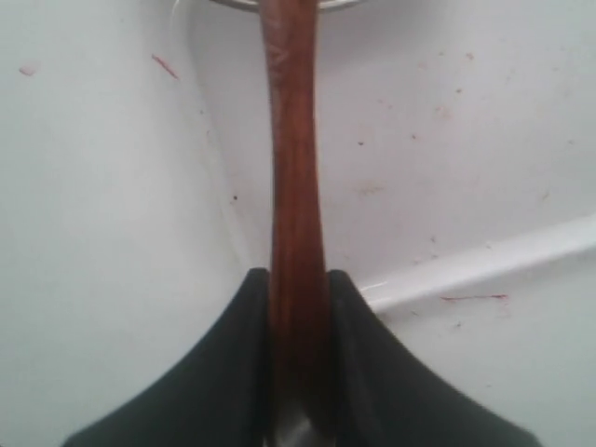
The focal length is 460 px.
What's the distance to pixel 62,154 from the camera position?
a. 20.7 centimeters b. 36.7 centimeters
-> a
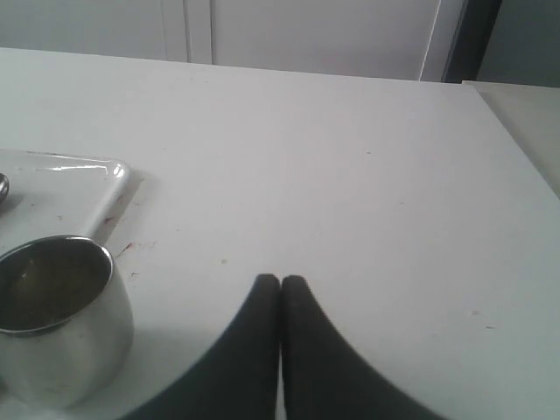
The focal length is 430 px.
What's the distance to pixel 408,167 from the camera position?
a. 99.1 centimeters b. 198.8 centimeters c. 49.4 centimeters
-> c
